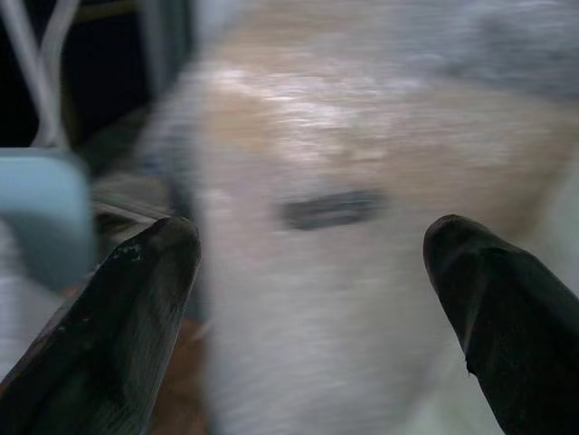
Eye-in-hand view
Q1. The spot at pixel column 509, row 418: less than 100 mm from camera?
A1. Yep.

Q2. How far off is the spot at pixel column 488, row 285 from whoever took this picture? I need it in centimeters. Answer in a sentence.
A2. The spot at pixel column 488, row 285 appears at a camera distance of 7.3 cm.

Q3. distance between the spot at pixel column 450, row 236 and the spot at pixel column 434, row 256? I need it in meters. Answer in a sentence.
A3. The distance separating the spot at pixel column 450, row 236 and the spot at pixel column 434, row 256 is roughly 0.009 m.

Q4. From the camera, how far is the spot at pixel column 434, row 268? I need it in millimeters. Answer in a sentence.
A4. The spot at pixel column 434, row 268 sits 98 mm from the camera.

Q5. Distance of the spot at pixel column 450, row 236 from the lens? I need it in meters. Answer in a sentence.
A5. In camera coordinates, the spot at pixel column 450, row 236 has a depth of 0.092 m.

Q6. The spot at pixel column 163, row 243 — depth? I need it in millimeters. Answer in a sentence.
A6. The range from the camera to the spot at pixel column 163, row 243 is 78 mm.

